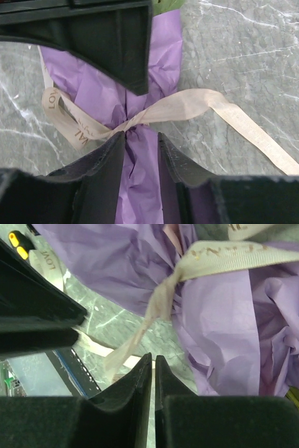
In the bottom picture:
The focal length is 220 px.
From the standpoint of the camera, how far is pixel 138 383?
9.6 cm

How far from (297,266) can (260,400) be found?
0.389 ft

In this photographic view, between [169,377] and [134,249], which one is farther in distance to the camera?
[134,249]

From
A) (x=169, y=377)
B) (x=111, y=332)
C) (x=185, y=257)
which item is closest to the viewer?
(x=169, y=377)

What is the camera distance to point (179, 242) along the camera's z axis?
0.173m

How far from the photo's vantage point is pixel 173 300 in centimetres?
16.2

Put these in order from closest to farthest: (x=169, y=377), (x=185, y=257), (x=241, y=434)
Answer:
(x=241, y=434) → (x=169, y=377) → (x=185, y=257)

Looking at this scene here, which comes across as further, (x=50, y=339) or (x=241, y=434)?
(x=50, y=339)

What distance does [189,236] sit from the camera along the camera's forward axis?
0.173 m

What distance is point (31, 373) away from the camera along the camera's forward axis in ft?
2.238

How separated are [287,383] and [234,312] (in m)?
0.065

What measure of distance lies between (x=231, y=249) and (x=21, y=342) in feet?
0.437

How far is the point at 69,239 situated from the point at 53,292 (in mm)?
87

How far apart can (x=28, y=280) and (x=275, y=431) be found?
13.8 centimetres

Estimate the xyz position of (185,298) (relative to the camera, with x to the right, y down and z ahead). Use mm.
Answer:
(23, -24, 143)

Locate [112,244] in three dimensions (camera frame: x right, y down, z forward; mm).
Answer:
(-31, -78, 190)

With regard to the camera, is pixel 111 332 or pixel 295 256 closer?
pixel 295 256

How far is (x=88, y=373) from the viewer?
16.46 inches

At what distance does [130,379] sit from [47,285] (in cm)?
7.7

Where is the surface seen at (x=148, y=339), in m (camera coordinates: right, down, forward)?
(-0.001, 0.004, 0.272)

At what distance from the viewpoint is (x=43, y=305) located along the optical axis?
0.413 ft

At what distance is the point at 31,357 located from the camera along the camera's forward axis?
626 millimetres

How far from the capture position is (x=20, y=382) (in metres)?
0.827
